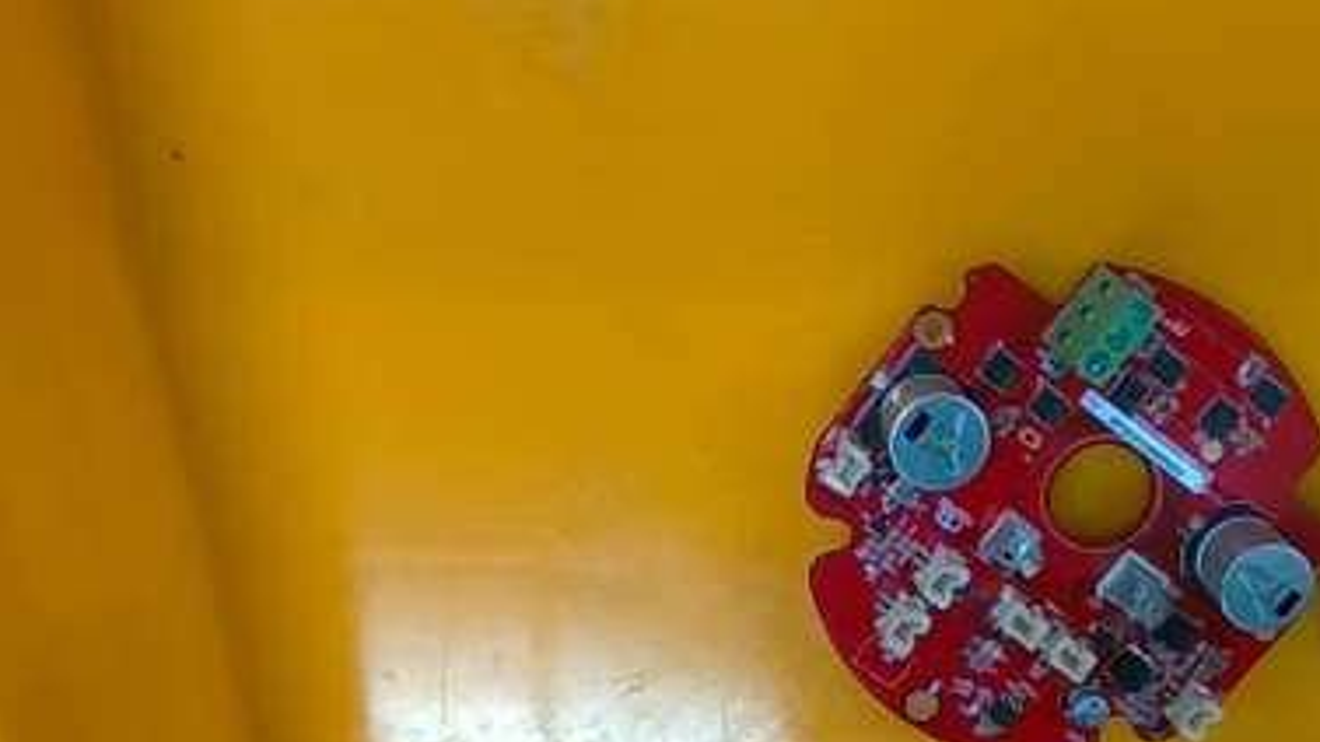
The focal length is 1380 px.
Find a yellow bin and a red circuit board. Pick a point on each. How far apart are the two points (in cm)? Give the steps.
Yellow bin: pixel (453, 110), depth ≈ 22.3 cm
Red circuit board: pixel (1199, 383), depth ≈ 23.2 cm
Gap in the image plane ≈ 13.1 cm
Depth gap = 23.2 − 22.3 = 0.9 cm
Total distance = √(gap in the image plane² + depth gap²) = √(13.1² + 0.9²) = 13.1 cm
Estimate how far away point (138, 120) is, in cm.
22.5
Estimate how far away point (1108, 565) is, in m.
0.245
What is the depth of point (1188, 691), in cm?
25.3
